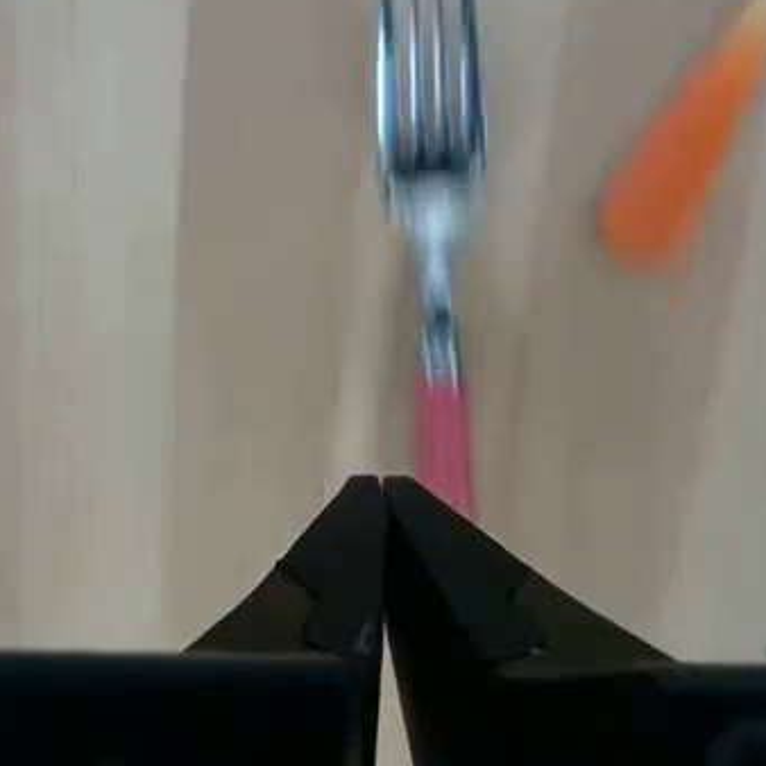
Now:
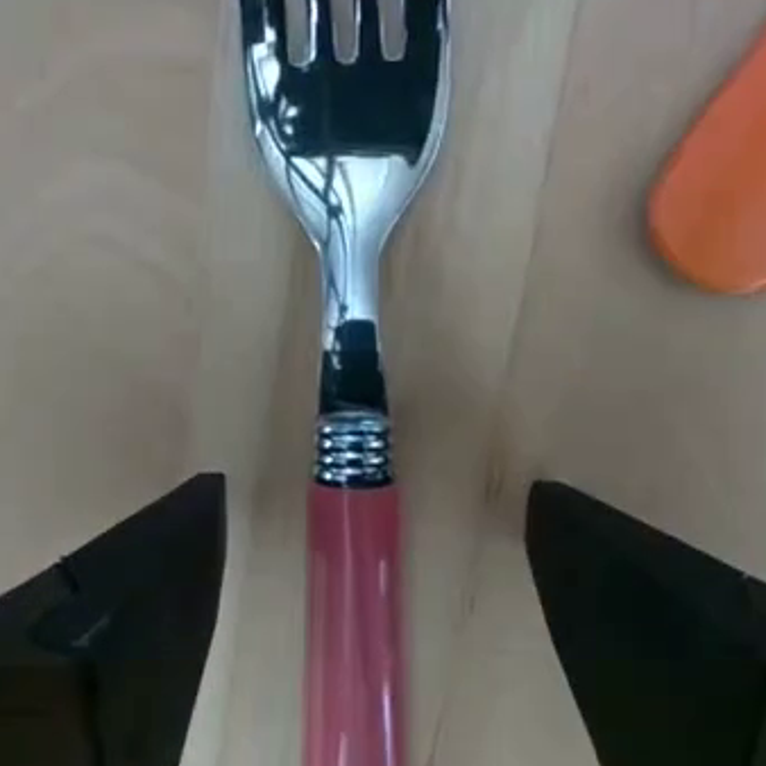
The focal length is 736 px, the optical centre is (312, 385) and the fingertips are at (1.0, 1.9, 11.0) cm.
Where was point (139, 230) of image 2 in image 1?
[312, 240]
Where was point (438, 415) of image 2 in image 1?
[487, 343]
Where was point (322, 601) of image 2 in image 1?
[427, 435]
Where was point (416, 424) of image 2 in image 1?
[475, 349]
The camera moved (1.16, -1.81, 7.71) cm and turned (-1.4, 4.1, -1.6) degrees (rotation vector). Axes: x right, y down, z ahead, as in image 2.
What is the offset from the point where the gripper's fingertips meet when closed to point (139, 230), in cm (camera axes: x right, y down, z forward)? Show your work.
Same point in image 1: (312, 240)
Lens distortion: small
Corrected for the turn = (312, 240) rotated by (1.4, -4.1, 1.6) degrees = (263, 220)
Shift in x = 263 - 139 = 124 px
Pixels from centre = 263 - 312 = -49 px
Depth = (focal length · move right - pixels from centre · move ahead) / shift = (736 · 1.16 - (-49) · 7.71) / 124 = (853.76 - (-377.79)) / 124 = 1231.55 / 124 = 9.9 cm
Right of the camera = (x - centre x) · depth / focal length = (139 - 312) · 9.9 / 736 = -2.3 cm
Down from the camera = (y - centre y) · depth / focal length = (230 - 385) · 9.9 / 736 = -2.1 cm
From the fingertips = (right, down, depth) - fingertips = (-2.3, -2.1, 9.9) - (1.0, 1.9, 11.0) = (-3.3, -4.0, -1.1) cm
Between the fingers? no
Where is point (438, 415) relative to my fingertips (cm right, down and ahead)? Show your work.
Same point in image 1: (487, 343)
Lens distortion: small
Corrected for the turn = (487, 343) rotated by (1.4, -4.1, 1.6) degrees = (434, 330)
Shift in y = 330 - 415 = -85 px
Pixels from centre = 330 - 385 = -55 px
Depth = (focal length · move down - pixels from centre · move ahead) / shift = (736 · (-1.81) - (-55) · 7.71) / (-85) = (-1332.16 - (-424.05)) / (-85) = -908.11 / (-85) = 10.7 cm
Right of the camera = (x - centre x) · depth / focal length = (438 - 312) · 10.7 / 736 = 1.8 cm
Down from the camera = (y - centre y) · depth / focal length = (415 - 385) · 10.7 / 736 = 0.4 cm
From the fingertips = (right, down, depth) - fingertips = (1.8, 0.4, 10.7) - (1.0, 1.9, 11.0) = (0.8, -1.5, -0.3) cm
Between the fingers? maybe
